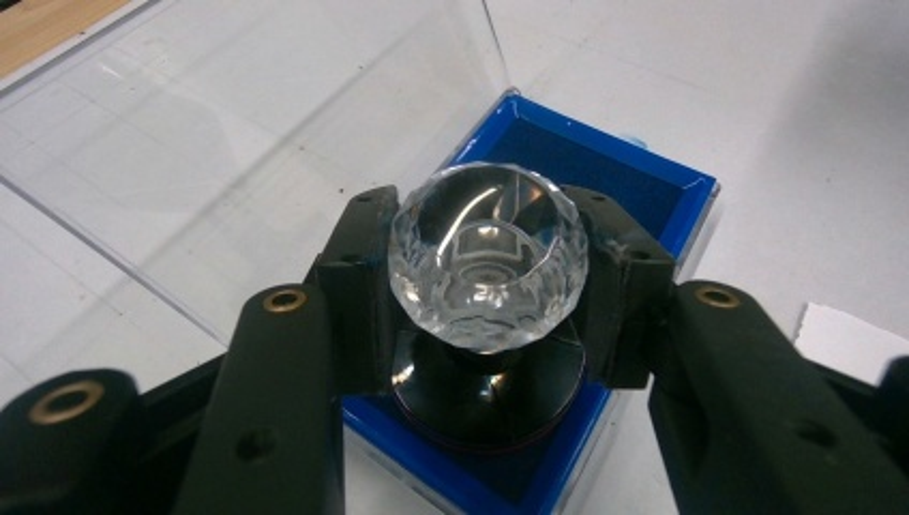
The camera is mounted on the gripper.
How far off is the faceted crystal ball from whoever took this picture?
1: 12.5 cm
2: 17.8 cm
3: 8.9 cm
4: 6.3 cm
3
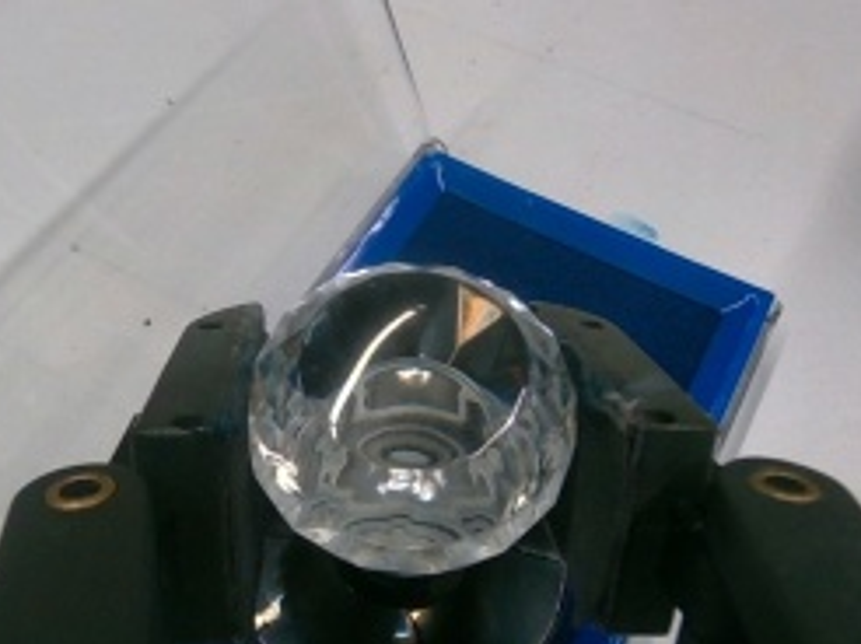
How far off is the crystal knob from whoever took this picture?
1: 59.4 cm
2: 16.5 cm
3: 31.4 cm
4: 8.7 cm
4
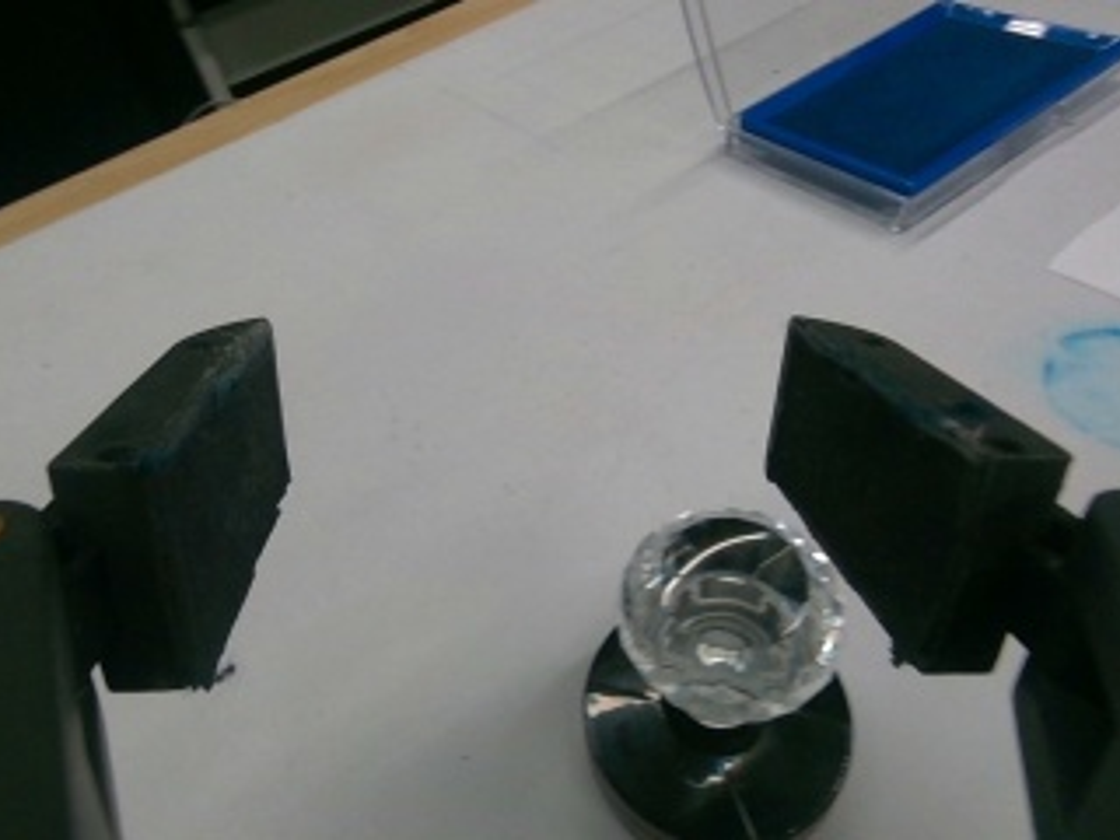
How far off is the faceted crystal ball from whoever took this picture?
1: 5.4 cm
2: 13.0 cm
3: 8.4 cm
2
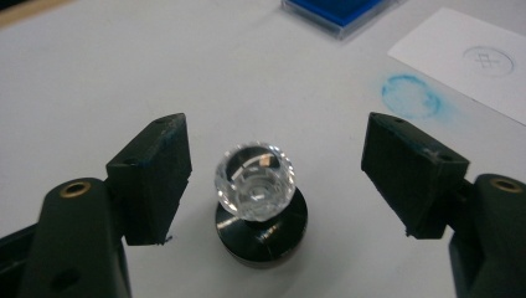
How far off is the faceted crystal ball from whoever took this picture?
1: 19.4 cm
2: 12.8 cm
2
